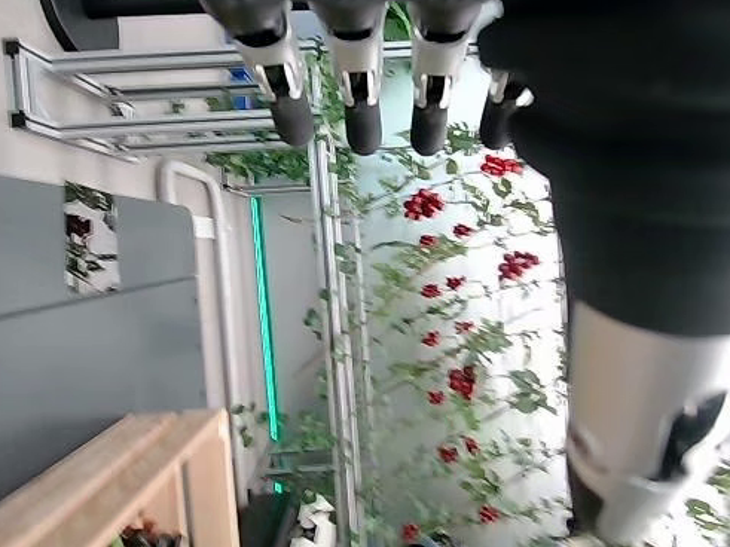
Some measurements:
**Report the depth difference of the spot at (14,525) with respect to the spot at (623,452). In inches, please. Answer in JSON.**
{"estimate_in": 9.6}

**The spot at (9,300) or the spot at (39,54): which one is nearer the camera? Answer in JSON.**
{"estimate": "spot at (9,300)"}

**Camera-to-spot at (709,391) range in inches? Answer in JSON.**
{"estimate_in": 2.3}

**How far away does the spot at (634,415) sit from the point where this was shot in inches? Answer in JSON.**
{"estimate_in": 2.5}

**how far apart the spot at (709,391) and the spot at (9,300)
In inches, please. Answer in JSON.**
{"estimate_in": 18.6}

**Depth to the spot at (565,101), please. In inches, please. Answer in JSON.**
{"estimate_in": 2.3}

